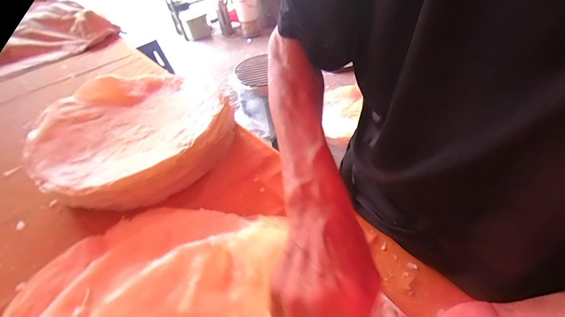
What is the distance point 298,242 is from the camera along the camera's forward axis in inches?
8.92

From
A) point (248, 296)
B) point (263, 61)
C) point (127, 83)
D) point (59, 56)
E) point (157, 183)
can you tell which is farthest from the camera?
point (263, 61)

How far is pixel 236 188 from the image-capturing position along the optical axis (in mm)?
495

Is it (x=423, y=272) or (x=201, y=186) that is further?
(x=201, y=186)

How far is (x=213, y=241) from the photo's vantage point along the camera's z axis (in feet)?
1.226

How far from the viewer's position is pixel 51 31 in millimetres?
1183

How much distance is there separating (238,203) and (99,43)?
3.559 ft

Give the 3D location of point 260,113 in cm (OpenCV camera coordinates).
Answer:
(-12.6, -26.0, 155.6)

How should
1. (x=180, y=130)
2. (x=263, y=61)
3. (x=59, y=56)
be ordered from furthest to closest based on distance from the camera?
(x=263, y=61) → (x=59, y=56) → (x=180, y=130)

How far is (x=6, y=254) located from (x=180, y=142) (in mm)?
337

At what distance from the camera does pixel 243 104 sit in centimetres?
161.2

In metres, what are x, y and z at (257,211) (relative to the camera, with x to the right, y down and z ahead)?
(-0.043, 0.090, 0.465)

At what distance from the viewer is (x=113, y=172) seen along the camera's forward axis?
45.0 centimetres

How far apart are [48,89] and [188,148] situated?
787mm

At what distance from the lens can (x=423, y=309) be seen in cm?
32.8

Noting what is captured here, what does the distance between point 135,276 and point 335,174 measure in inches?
11.24

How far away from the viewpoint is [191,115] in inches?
21.76

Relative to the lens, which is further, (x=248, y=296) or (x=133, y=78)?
(x=133, y=78)

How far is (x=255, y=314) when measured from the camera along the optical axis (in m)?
0.301

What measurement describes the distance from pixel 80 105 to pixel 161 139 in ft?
0.812

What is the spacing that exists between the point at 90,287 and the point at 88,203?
0.484 feet

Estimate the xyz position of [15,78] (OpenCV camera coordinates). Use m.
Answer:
(-0.934, -0.280, 0.954)

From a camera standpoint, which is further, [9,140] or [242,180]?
[9,140]
